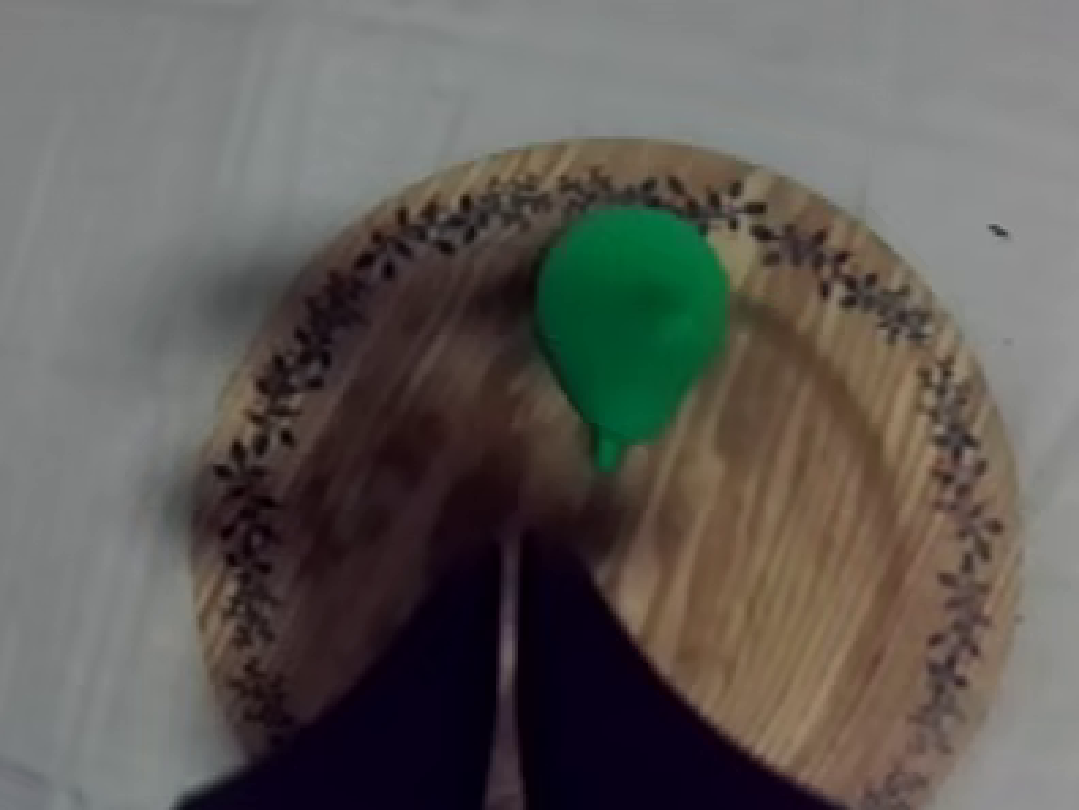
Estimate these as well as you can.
[INFO] estimated width of the pear: 6.4 cm
[INFO] d(the board seen at (832, 525), the pear seen at (630, 315)): 11.7 cm
